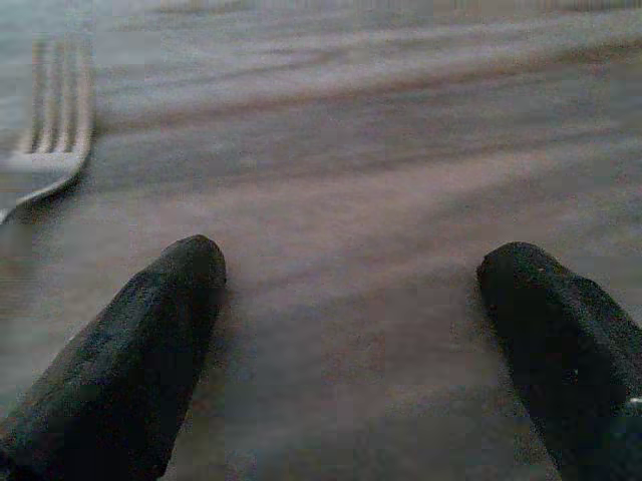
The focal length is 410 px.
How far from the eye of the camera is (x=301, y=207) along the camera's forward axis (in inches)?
4.40

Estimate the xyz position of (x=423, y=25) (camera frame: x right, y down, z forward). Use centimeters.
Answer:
(4.2, -8.5, 16.2)

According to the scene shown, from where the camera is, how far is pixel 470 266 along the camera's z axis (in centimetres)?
10.2

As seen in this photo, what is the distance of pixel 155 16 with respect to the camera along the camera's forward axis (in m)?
0.166

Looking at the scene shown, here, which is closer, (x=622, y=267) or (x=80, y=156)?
(x=622, y=267)

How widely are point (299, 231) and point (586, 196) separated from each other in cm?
8.2

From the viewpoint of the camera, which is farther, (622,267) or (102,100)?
(102,100)

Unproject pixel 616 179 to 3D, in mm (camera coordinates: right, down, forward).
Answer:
(87, -16, 118)

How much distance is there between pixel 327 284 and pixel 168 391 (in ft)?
0.142

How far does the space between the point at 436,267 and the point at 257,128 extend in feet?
0.231

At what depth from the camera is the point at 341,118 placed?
0.132m

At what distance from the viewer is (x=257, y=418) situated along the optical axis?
8.2 centimetres

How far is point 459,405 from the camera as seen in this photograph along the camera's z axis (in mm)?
83

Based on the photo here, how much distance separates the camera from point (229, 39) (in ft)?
0.515

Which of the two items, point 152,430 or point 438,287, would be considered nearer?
point 152,430

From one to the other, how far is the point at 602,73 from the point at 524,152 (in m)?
0.057

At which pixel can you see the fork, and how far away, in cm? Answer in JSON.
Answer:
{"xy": [44, 120], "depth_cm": 13.0}

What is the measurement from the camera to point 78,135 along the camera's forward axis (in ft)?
0.417
